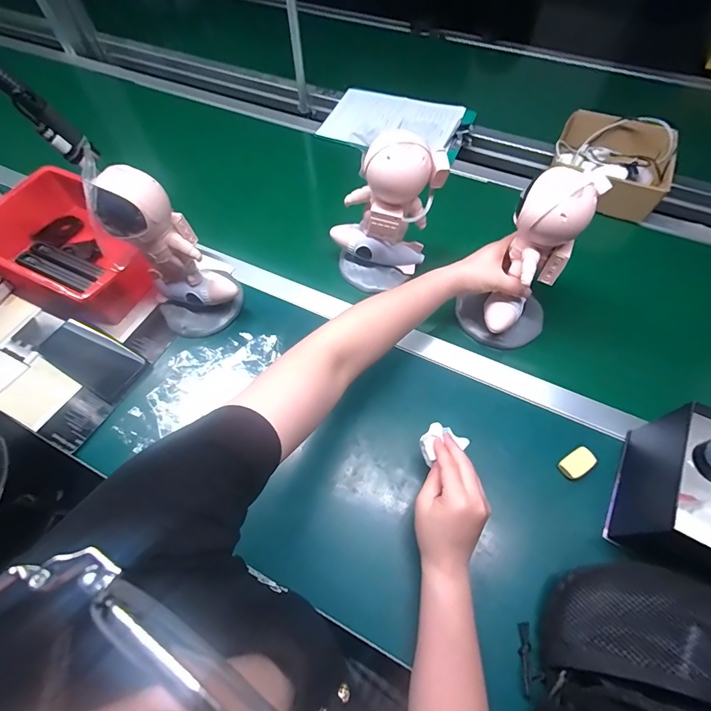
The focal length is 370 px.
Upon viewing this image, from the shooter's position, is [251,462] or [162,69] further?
[162,69]

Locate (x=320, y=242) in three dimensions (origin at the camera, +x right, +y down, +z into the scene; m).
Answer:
(-0.118, -0.383, 1.264)

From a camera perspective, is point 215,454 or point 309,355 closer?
point 215,454

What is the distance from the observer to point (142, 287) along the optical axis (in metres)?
0.604

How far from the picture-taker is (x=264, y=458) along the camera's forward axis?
0.302m

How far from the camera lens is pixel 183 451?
0.876 feet

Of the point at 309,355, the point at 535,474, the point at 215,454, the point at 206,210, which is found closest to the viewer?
the point at 215,454

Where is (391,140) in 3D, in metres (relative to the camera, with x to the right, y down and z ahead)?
(0.044, -0.264, 0.457)

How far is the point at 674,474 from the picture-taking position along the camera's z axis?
369 mm

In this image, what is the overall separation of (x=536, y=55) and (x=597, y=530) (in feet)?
4.066

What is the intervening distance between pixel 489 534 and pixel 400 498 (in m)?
0.111

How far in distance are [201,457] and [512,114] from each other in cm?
136.8

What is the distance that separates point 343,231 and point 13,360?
0.537 metres

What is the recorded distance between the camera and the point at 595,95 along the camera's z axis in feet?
3.550

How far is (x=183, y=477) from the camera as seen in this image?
0.873ft

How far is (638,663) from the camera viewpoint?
0.321 meters

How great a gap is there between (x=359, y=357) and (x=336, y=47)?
97.1 centimetres

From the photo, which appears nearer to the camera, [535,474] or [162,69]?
[535,474]

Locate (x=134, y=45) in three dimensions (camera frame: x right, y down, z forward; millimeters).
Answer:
(-618, -866, 1039)

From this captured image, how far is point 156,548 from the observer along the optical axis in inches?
9.84

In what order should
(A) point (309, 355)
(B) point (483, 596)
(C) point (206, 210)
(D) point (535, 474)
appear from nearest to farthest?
(A) point (309, 355)
(B) point (483, 596)
(D) point (535, 474)
(C) point (206, 210)

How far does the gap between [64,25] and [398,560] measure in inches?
54.50

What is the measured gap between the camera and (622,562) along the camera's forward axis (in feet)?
1.261
